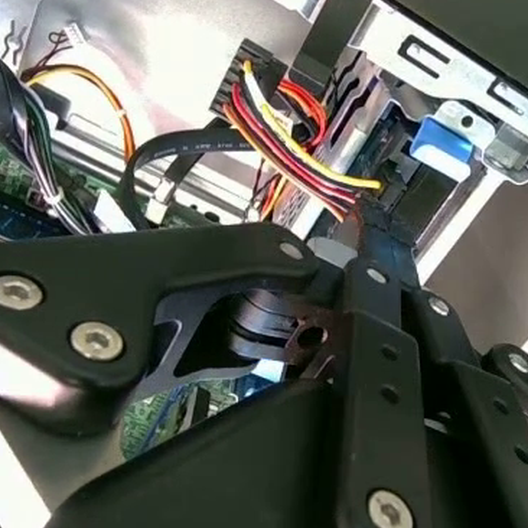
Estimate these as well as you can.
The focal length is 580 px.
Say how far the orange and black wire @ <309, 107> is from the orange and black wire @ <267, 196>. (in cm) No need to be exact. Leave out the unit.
6

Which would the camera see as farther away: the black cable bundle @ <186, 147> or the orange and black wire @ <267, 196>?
orange and black wire

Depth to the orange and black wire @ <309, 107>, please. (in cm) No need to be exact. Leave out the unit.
20

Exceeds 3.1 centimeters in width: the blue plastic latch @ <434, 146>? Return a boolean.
false

